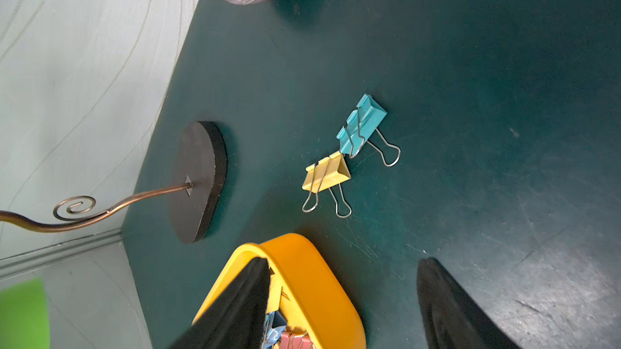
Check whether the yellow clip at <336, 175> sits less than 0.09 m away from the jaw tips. no
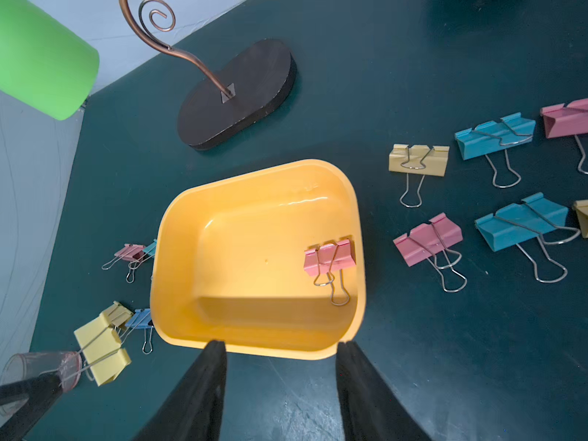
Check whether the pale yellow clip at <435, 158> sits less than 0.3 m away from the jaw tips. yes
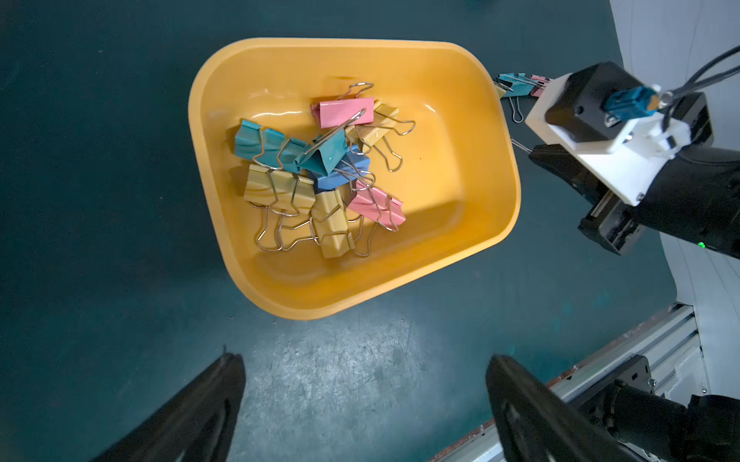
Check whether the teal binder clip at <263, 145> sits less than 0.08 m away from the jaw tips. no
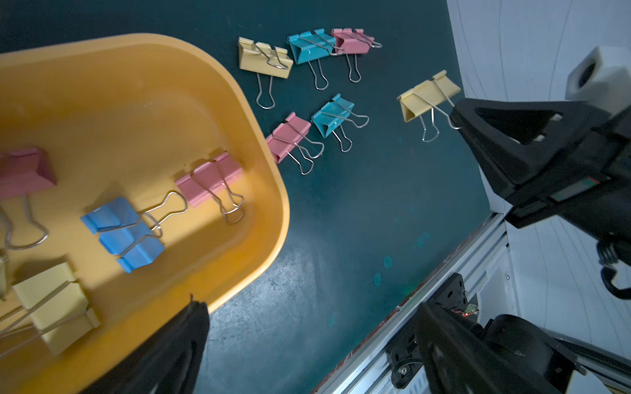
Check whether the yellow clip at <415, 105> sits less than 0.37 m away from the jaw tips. yes
